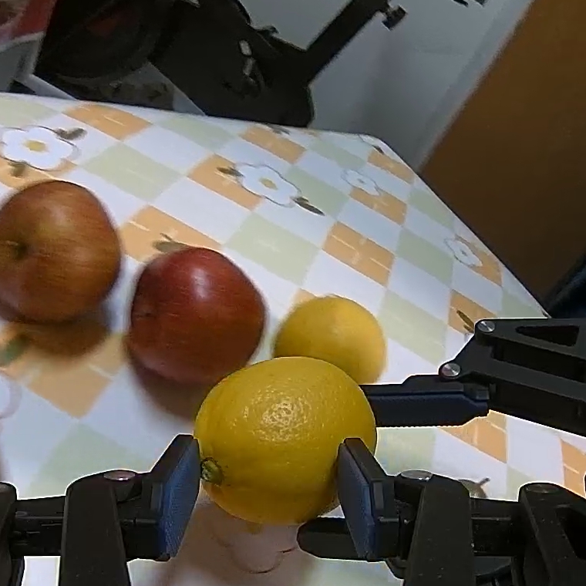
[request] Planning a pinch grasp on the red apple @ [197, 312]: how wide is it? Give it in millimetres. Roughly is fine.
[reply] 56 mm
[request] I want to know how far the exercise bike @ [120, 17] is from the camera. Give it in millimetres. Roughly is fine.
[reply] 1167 mm
[request] Work out how far the red apple @ [197, 312] is from the camera's viewpoint. Give it in millimetres. Roughly is fine.
[reply] 225 mm
